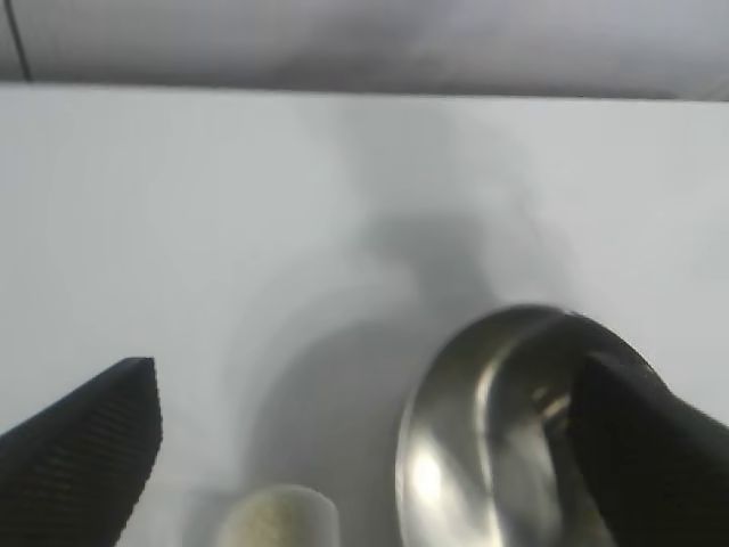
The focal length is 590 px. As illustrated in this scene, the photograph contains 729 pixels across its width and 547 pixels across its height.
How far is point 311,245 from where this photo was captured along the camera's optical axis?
433 mm

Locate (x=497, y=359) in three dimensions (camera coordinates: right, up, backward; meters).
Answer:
(0.083, -0.067, -0.389)

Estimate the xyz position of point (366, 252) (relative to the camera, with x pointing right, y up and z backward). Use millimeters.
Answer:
(-4, 5, -448)

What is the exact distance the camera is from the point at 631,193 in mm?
575

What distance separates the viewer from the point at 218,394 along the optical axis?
0.373 metres

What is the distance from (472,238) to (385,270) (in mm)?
85

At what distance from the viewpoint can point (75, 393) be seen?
102mm

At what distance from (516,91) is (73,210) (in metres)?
0.496

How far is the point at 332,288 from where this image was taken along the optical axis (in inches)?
16.82

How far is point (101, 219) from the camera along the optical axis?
380mm

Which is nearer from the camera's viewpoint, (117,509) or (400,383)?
(117,509)

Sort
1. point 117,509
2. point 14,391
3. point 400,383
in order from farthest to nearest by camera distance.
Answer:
point 400,383 > point 14,391 > point 117,509

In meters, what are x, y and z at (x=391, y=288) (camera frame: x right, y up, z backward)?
(0.015, -0.023, -0.445)

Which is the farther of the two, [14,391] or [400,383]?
[400,383]

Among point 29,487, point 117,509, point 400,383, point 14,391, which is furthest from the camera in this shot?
point 400,383

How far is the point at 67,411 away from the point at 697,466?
94 millimetres

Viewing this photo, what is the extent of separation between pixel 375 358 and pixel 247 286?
10.3 cm

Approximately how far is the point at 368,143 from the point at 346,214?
0.070 metres

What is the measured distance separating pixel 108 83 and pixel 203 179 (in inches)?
6.46

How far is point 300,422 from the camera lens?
0.385 m

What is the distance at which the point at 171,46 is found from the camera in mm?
480

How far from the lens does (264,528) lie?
0.348 meters

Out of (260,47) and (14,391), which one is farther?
(260,47)
